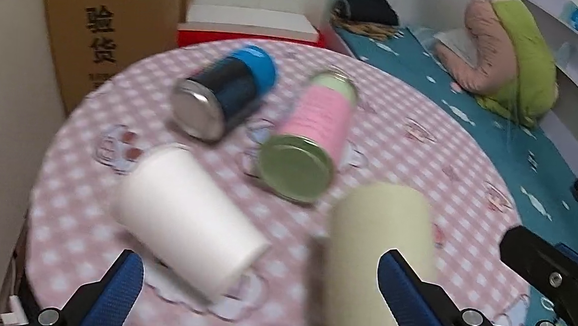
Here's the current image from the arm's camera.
[request] Where, right or left, would the white paper cup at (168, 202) be in a left-right mirrored copy of the picture?
[reply] right
[request] Suppose a half-photo thumbnail must include the white paper cup. Which half, left or right, should it show?
[reply] left
